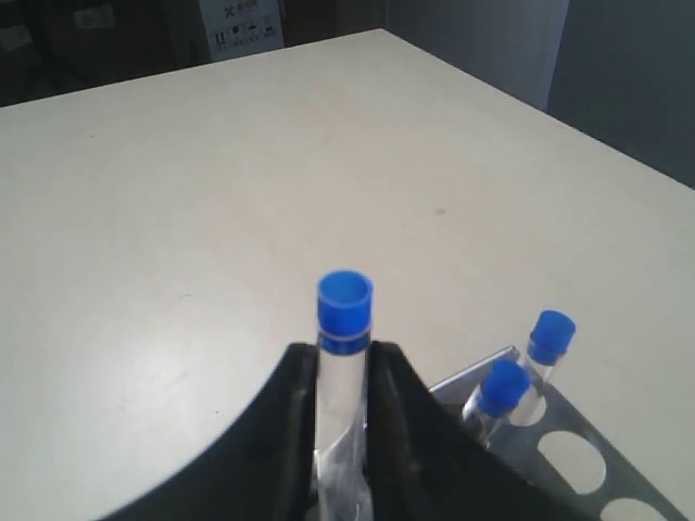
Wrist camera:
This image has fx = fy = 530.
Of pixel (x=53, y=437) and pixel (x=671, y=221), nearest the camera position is pixel (x=53, y=437).
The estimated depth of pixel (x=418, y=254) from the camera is 38.8 cm.
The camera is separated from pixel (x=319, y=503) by 11.7 cm.
